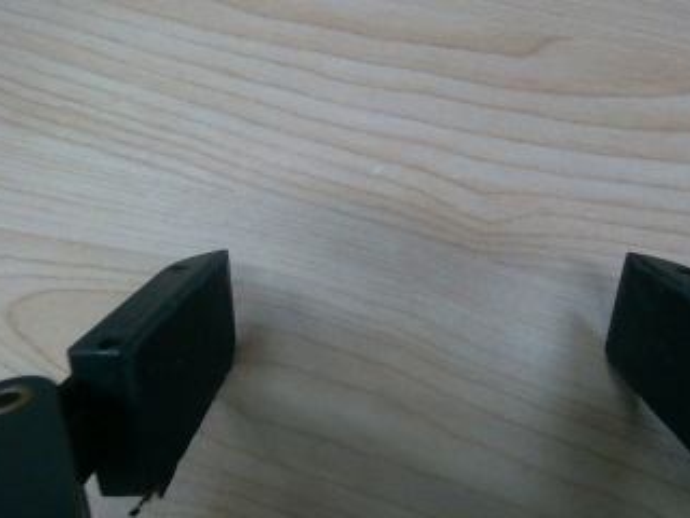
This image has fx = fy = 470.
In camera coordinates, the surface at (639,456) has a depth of 3.6 inches.
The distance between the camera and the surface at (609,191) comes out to 4.7 inches.
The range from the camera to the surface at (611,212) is 4.6 inches.
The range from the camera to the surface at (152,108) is 5.6 inches.
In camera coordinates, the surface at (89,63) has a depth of 6.0 inches.
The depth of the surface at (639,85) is 5.3 inches.
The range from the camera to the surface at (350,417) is 3.9 inches.
